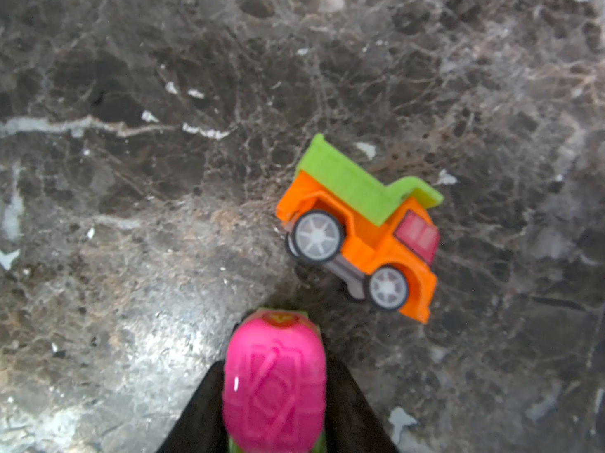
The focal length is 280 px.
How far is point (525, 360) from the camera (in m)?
0.095
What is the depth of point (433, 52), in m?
0.099
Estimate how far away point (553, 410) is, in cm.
9.4
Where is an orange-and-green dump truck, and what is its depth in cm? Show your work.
Pixel: (358, 225)
Edges: (285, 193), (433, 259)
Size in pixels = sqrt((433 - 285)^2 + (259 - 193)^2) = 162 px
Real size ≈ 4.2 cm
Depth = focal length * real size / size in pixels = 280 * 4.2 / 162 = 7.3 cm
